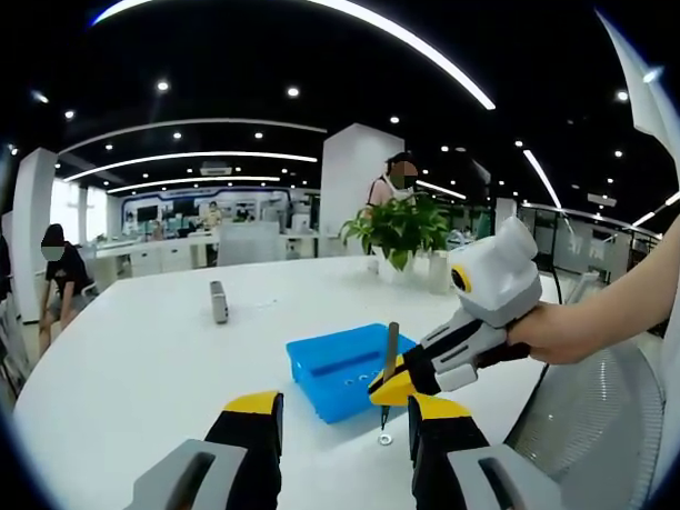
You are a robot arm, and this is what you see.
Quick sanity check: the tweezers near (391, 349) more than 0.14 m out from the camera?
yes
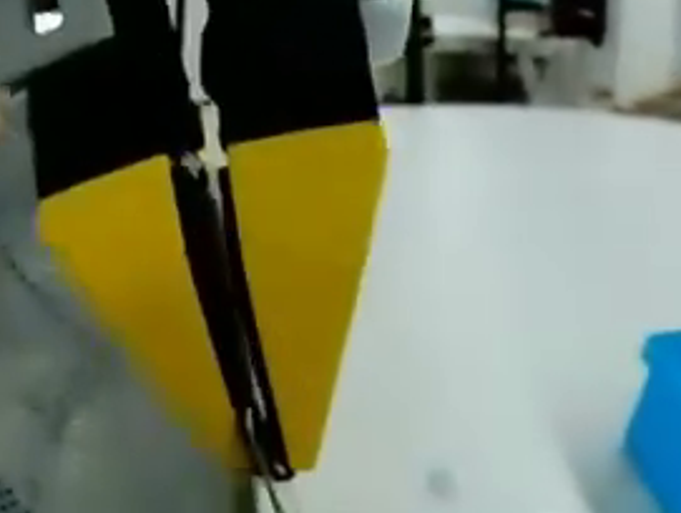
Quick sanity check: the spot at pixel (596, 360) more than 0.35 m out from the camera?
no
